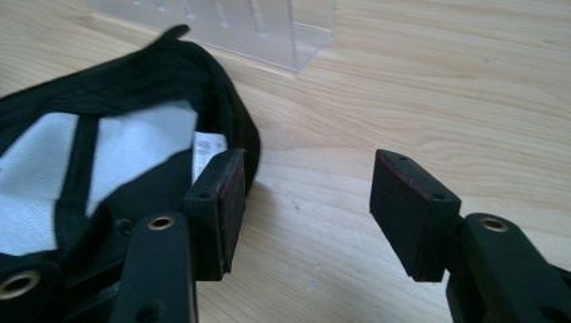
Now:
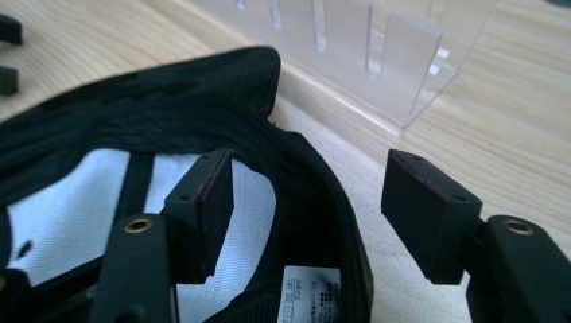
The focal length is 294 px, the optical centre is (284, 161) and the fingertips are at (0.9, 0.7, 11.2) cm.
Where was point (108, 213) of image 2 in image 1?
[63, 156]
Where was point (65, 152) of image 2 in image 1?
[20, 125]
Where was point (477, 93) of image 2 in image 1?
[348, 43]
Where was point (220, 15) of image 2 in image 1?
[149, 24]
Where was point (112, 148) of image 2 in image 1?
[62, 112]
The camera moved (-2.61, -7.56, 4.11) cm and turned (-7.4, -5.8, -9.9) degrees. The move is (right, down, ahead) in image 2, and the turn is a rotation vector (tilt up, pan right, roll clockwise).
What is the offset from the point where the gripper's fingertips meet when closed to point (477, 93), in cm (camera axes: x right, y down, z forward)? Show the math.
In image 1: (348, 43)
Lens distortion: small
Without the rotation = (348, 43) rotated by (7.4, 5.8, 9.9) degrees = (410, 9)
Disparity in y = 9 - 93 = -84 px
Pixels from centre = 9 - 161 = -152 px
Depth = (focal length · move down - pixels from centre · move ahead) / disparity = (294 · (-7.56) - (-152) · 4.11) / (-84) = (-2222.64 - (-624.72)) / (-84) = -1597.92 / (-84) = 19.0 cm
Right of the camera = (x - centre x) · depth / focal length = (477 - 284) · 19.0 / 294 = 12.5 cm
Down from the camera = (y - centre y) · depth / focal length = (93 - 161) · 19.0 / 294 = -4.4 cm
From the fingertips = (right, down, depth) - fingertips = (12.5, -4.4, 19.0) - (0.9, 0.7, 11.2) = (11.6, -5.1, 7.8) cm
Between the fingers? no
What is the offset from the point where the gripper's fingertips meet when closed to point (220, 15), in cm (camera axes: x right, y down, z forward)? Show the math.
In image 1: (149, 24)
Lens distortion: small
Without the rotation = (149, 24) rotated by (7.4, 5.8, 9.9) degrees = (204, -39)
Disparity in y = -39 - 15 = -54 px
Pixels from centre = -39 - 161 = -200 px
Depth = (focal length · move down - pixels from centre · move ahead) / disparity = (294 · (-7.56) - (-200) · 4.11) / (-54) = (-2222.64 - (-822)) / (-54) = -1400.64 / (-54) = 25.9 cm
Right of the camera ≈ -5.8 cm
Down from the camera ≈ -13.0 cm
From the fingertips = (right, down, depth) - fingertips = (-5.8, -13.0, 25.9) - (0.9, 0.7, 11.2) = (-6.7, -13.7, 14.7) cm
Between the fingers? no
